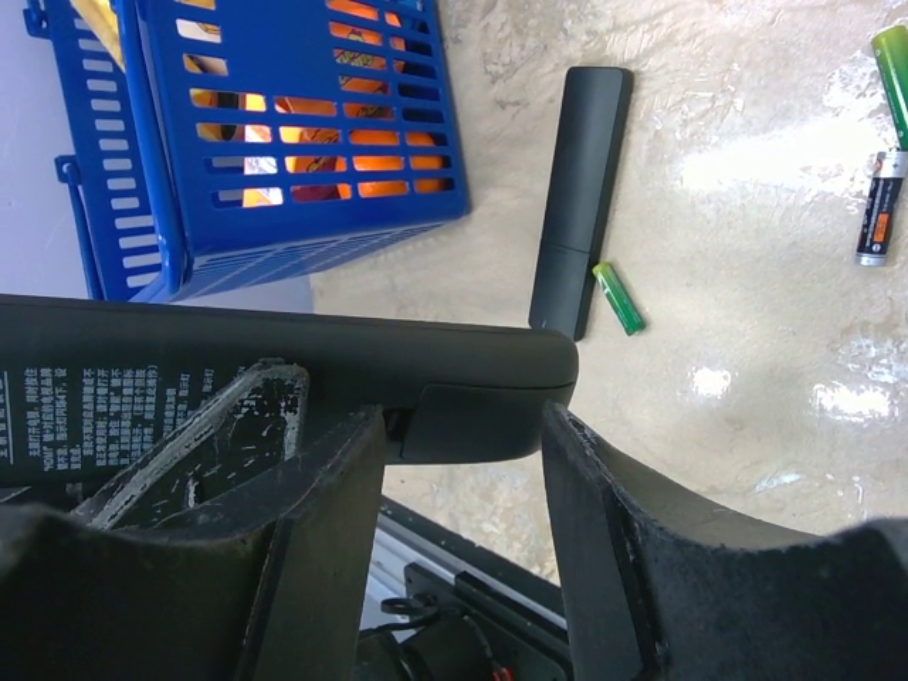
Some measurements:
In the camera frame (x right, y down, z forward), what are the coordinates of the green battery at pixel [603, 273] if the origin is placed at the point where the gripper's fingertips meet? Use cm. [7.7, -6.0, 15.7]
